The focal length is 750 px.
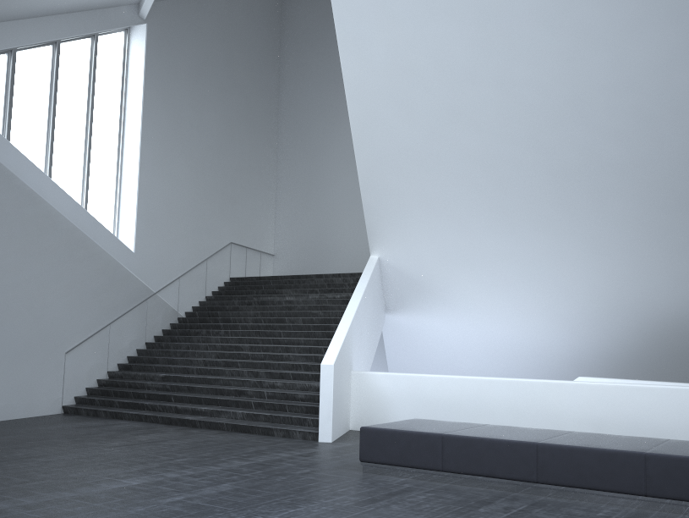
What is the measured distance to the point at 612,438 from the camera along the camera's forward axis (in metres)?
8.68

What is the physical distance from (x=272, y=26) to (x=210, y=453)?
1957 cm

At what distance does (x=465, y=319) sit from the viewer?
18035 millimetres

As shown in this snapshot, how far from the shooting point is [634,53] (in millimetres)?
10653

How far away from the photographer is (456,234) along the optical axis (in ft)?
52.0

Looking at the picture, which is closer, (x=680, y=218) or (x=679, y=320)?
(x=680, y=218)

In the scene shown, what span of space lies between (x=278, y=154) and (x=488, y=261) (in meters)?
13.0

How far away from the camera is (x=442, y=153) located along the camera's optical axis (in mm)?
14323

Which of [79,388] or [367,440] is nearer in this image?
[367,440]

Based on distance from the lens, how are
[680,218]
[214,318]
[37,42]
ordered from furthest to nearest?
[214,318]
[37,42]
[680,218]

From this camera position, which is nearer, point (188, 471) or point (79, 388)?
point (188, 471)

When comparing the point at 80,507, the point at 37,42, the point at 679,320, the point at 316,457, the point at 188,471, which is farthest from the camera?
the point at 37,42

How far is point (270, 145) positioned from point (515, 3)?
643 inches

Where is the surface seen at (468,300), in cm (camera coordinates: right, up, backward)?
(290, -97, -1739)

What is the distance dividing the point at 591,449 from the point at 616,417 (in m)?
3.83

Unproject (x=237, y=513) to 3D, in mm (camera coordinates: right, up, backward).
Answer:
(-1006, -2384, -7052)

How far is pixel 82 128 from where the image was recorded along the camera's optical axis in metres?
17.7

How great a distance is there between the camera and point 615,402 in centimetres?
1139

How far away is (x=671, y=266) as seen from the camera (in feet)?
43.2

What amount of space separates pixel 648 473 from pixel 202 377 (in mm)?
10264

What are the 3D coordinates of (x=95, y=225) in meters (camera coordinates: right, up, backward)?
(-5.63, 0.76, -17.14)

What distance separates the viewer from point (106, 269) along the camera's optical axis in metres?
17.5

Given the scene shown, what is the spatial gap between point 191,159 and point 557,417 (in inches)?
524
